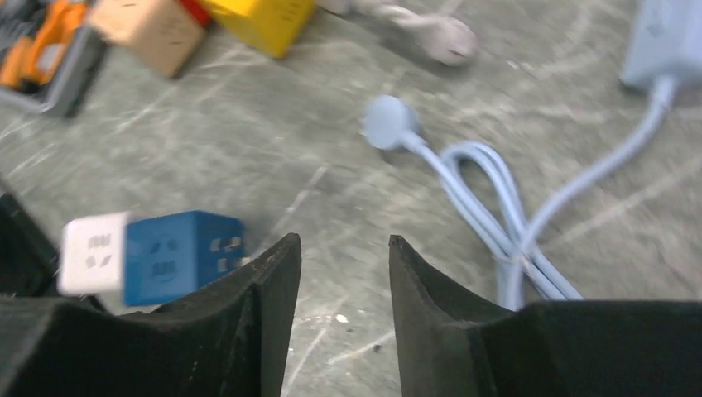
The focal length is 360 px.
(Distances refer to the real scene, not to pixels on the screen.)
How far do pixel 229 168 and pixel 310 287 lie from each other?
0.12 meters

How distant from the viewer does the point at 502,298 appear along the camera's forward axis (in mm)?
238

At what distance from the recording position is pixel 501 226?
0.25m

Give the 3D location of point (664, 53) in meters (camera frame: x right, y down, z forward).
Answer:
(0.188, -0.088, 0.218)

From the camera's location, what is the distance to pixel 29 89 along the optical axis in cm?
36.2

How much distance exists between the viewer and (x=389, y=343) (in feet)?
0.82

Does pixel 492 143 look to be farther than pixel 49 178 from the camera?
No

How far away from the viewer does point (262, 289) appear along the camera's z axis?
9.0 cm

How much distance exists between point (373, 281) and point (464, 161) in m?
0.11

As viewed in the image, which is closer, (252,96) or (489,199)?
(489,199)

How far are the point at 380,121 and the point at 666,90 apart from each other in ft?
0.60

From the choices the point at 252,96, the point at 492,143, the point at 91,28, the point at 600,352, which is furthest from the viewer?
the point at 91,28

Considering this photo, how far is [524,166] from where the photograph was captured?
252 mm

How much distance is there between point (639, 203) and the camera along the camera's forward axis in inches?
9.08

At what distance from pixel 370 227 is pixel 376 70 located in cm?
12.8

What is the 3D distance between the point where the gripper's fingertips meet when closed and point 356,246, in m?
0.12

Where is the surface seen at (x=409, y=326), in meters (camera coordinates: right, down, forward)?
(0.013, 0.033, 0.091)

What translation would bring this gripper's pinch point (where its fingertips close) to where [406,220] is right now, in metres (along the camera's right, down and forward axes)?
(0.042, -0.001, 0.115)

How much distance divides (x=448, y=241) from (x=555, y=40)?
0.554 ft

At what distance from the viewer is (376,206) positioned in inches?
10.68

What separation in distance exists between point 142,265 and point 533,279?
26.1cm

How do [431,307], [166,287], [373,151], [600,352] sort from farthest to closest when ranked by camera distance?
[373,151]
[166,287]
[431,307]
[600,352]

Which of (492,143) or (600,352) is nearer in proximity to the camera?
(600,352)

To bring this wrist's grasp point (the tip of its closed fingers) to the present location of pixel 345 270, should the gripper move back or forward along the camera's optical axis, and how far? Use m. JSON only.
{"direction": "forward", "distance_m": 0.119}

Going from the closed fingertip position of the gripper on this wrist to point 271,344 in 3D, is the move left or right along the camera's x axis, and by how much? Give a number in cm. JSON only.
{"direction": "left", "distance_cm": 1.8}

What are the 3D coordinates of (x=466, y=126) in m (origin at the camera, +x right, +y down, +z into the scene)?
(0.081, -0.052, 0.267)

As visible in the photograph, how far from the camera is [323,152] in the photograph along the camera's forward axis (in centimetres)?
29.0
